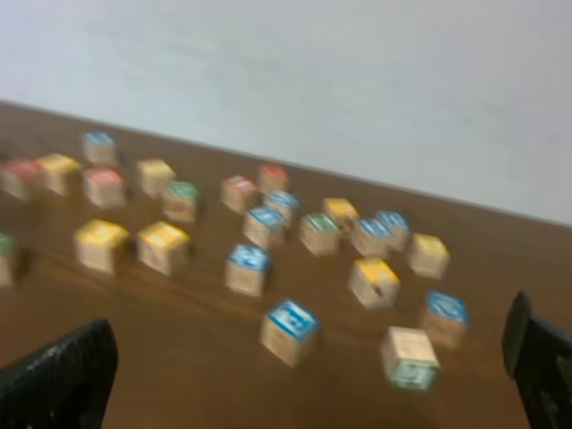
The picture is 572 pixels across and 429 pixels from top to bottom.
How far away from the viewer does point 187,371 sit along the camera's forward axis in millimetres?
284

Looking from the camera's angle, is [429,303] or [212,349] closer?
[212,349]

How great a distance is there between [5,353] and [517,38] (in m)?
0.637

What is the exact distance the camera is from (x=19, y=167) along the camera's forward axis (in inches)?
16.92

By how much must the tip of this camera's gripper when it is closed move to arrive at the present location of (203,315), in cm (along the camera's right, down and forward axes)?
(-7.5, 5.1, 23.7)

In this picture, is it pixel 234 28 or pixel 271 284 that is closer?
pixel 271 284

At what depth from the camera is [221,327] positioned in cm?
32.4

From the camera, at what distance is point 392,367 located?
0.297 meters

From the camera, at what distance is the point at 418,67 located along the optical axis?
529mm

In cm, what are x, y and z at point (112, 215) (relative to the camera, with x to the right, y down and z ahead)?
(-19.0, 0.1, 43.7)

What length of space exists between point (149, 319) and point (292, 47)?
413 millimetres

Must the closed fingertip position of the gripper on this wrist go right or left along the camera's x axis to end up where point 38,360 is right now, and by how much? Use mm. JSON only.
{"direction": "left", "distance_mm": 50}

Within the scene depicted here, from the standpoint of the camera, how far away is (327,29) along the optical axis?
52.7cm

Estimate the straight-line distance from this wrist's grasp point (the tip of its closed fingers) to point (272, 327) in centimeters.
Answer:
21.2

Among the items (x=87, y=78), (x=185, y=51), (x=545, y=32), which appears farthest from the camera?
(x=87, y=78)

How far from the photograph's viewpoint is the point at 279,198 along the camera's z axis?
461 mm

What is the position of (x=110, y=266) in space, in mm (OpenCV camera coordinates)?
(-156, 46, 353)

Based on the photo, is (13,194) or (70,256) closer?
(70,256)

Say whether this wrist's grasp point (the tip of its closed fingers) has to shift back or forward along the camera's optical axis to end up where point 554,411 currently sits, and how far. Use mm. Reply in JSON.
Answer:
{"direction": "back", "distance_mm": 17}

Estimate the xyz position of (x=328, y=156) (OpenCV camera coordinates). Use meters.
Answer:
(0.068, -0.092, 0.616)

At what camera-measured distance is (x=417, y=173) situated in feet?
1.978

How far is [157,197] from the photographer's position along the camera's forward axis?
482 millimetres

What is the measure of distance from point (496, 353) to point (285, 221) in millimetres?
253

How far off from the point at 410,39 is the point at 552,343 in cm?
52.6

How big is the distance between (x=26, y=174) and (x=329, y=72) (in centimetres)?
39.8

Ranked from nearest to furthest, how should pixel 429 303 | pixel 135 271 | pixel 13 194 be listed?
pixel 429 303
pixel 135 271
pixel 13 194

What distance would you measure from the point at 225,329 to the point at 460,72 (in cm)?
45.9
